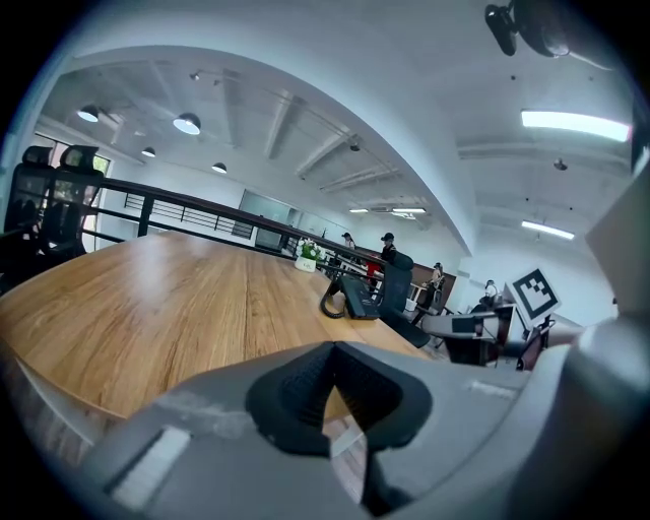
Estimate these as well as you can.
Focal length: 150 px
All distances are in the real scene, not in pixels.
Please determine how far apart the spot at pixel (247, 260) and the spot at pixel (353, 165) are.
Answer:
Roughly 4.17m.
Please determine how far apart the spot at pixel (342, 148) and the spot at pixel (435, 233) are.
Answer:
Roughly 3.74m.
Please determine how far apart the spot at pixel (252, 335) and the spot at pixel (464, 204) are.
Answer:
Roughly 3.84m.
How much extra depth does the spot at pixel (435, 233) have over the spot at pixel (252, 335)?
Answer:
Roughly 4.05m.
is the spot at pixel (464, 204) closer than 4.8m to the camera
Answer:
Yes.
